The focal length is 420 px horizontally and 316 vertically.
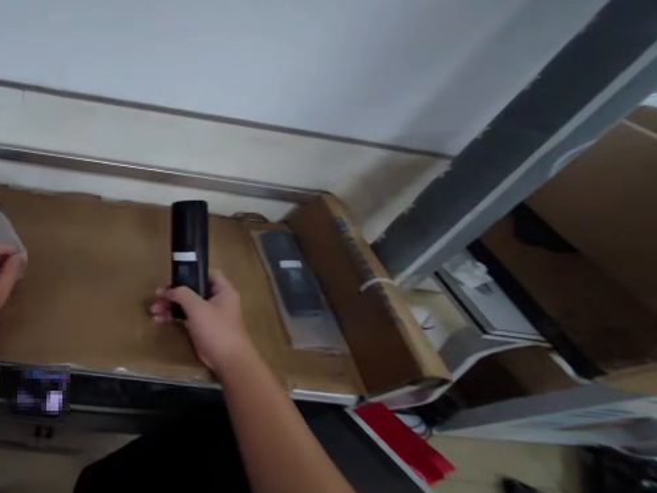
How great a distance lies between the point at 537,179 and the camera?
1.785ft

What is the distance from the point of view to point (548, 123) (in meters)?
0.506

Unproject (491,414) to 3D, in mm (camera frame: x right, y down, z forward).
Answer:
(347, 550, 1439)

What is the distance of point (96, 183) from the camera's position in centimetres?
52.7

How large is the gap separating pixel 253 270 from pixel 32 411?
0.410 meters

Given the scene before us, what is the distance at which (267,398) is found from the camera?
391mm

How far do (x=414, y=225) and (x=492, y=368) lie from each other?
119.8cm

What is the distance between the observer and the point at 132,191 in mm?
560

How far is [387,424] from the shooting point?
0.994 m

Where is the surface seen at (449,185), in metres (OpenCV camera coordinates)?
(0.114, -0.087, 0.561)

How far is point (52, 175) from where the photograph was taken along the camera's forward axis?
49.3 cm

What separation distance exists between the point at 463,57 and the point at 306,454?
54.5 centimetres

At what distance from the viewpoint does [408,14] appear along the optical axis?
50.5 centimetres

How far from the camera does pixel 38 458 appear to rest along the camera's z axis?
28.87 inches

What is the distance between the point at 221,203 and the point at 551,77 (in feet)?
1.213

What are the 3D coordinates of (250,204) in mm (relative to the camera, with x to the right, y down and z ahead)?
(-103, -82, 667)

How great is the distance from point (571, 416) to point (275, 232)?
3.553 ft
